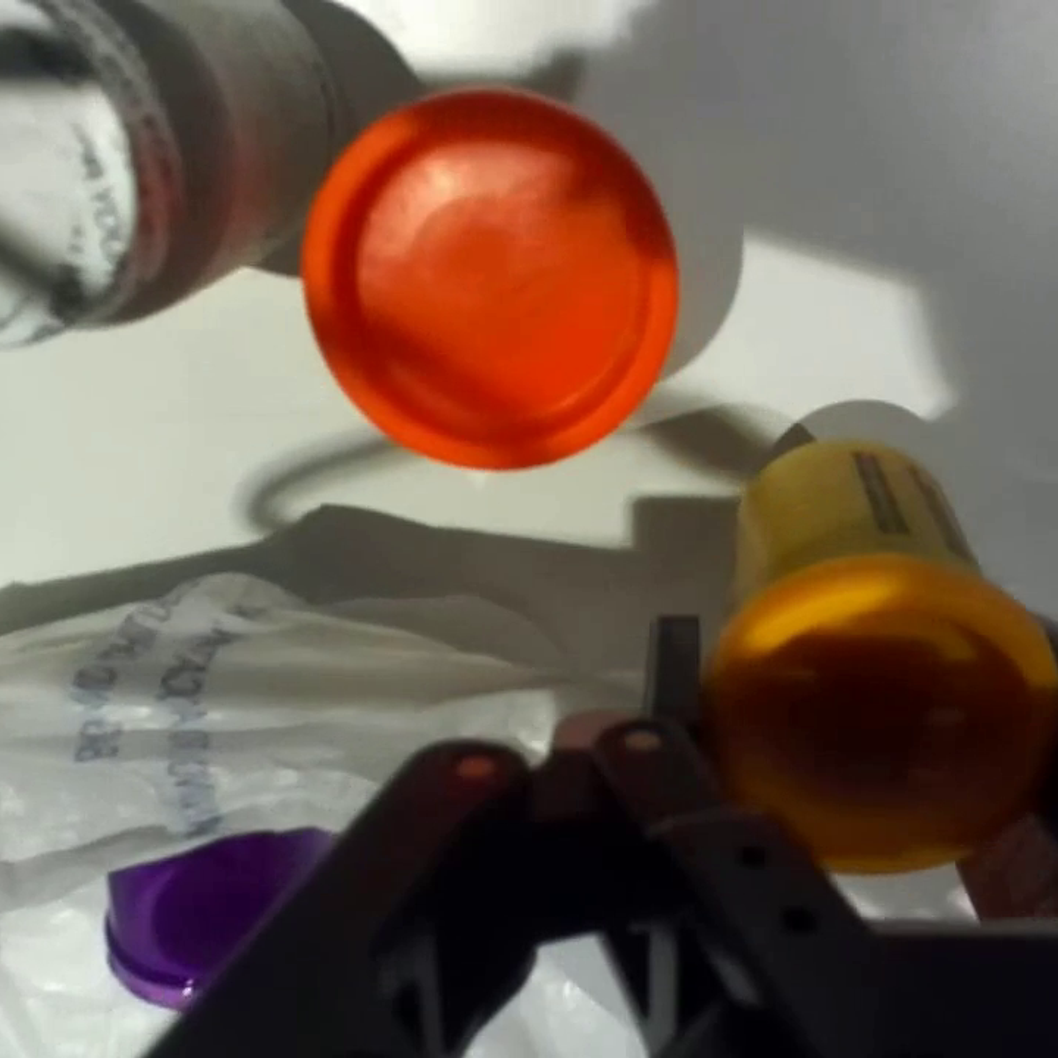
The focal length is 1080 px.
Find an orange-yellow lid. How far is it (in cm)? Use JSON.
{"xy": [490, 247], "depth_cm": 14.9}
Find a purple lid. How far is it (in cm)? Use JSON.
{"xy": [188, 901], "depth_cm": 20.9}
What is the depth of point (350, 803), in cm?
17.4
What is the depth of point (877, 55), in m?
0.18
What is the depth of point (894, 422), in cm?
21.2
